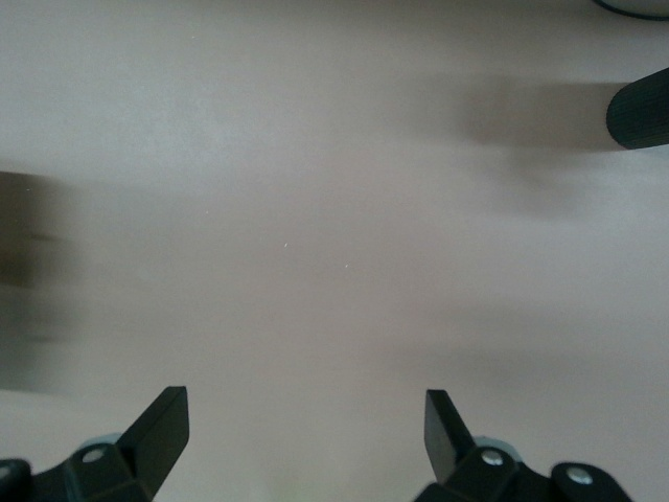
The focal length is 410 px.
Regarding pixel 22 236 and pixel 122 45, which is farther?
pixel 22 236

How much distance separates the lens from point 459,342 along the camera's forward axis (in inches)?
25.21

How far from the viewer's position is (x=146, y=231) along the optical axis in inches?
24.74

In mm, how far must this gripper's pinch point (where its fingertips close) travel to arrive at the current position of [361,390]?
521

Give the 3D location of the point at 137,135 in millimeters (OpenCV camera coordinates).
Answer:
(-302, -177, 608)

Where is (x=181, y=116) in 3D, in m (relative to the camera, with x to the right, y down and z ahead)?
(-0.233, -0.203, 0.602)

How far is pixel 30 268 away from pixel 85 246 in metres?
0.099

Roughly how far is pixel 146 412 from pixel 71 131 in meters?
0.632

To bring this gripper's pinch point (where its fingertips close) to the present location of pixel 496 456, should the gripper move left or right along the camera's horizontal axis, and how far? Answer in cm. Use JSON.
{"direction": "right", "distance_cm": 5.2}

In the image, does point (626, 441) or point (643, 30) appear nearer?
point (643, 30)

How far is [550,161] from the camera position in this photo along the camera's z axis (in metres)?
0.597

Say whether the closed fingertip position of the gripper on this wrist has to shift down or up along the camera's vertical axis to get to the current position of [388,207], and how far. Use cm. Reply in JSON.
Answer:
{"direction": "up", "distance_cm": 12.8}

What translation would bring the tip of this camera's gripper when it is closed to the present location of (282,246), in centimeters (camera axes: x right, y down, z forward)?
(-7.3, -7.0, 46.2)

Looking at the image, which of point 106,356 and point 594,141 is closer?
point 594,141

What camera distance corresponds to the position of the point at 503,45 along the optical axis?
1.888ft

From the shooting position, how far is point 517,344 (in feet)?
2.094

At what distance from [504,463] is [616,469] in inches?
30.04

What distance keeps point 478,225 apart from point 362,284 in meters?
0.199

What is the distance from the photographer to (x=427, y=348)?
64.3 cm

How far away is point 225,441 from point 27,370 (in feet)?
1.144

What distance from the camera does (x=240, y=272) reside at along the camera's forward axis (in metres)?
0.634

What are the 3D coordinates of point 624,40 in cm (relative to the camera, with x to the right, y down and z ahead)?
(40.9, -30.2, 57.1)

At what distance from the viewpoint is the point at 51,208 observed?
62.7cm

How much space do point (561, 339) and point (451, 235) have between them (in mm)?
245

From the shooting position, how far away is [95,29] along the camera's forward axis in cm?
58.7
